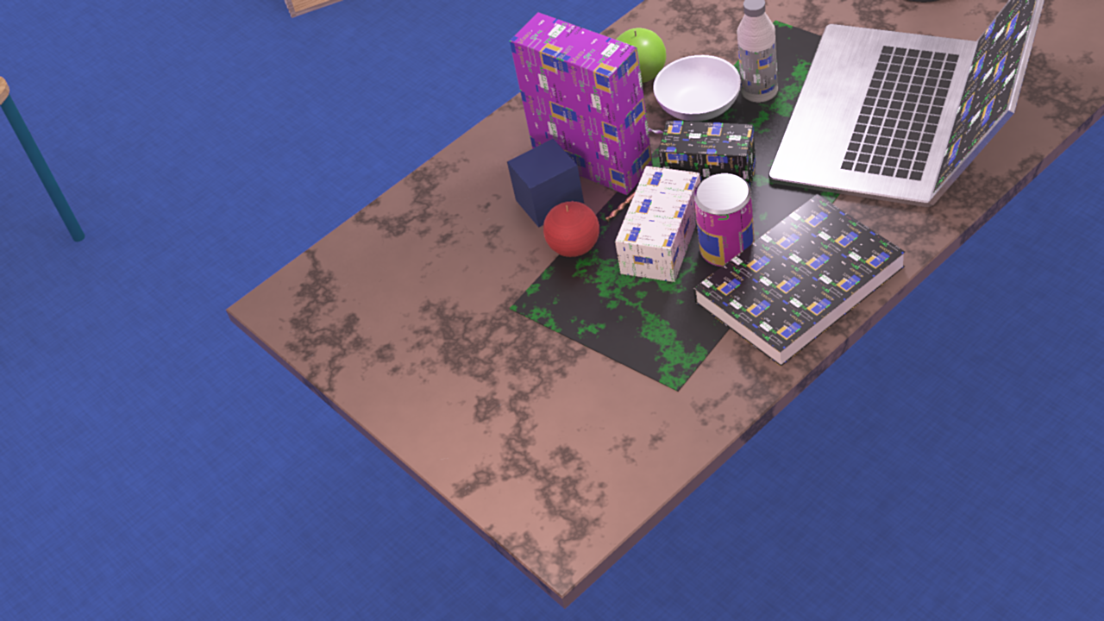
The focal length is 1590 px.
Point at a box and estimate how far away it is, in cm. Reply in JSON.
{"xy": [584, 99], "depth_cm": 214.2}
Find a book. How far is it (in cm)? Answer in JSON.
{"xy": [799, 279], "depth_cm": 205.5}
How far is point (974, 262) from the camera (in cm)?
317.2
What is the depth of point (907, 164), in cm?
218.2
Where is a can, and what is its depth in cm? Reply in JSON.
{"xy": [724, 217], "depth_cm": 204.8}
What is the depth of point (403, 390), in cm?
207.1
